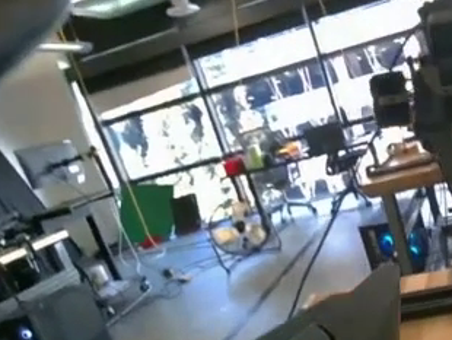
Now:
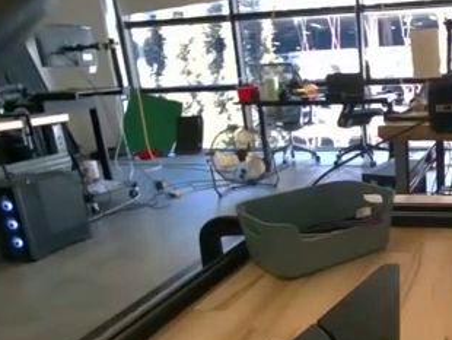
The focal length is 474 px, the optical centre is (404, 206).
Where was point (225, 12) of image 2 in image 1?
[195, 90]
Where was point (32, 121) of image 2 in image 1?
[34, 246]
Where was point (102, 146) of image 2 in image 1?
[104, 246]
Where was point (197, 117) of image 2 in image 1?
[190, 195]
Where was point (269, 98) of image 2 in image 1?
[254, 166]
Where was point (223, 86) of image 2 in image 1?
[209, 160]
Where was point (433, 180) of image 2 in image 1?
[429, 212]
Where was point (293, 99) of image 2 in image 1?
[278, 162]
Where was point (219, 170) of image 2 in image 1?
[221, 245]
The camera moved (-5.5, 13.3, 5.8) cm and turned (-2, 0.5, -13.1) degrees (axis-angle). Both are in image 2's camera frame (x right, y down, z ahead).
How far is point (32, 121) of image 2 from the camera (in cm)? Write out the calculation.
Same point in image 1: (34, 246)
Lens distortion: too large to triangulate
Depth by eye ≈ 306.2 cm
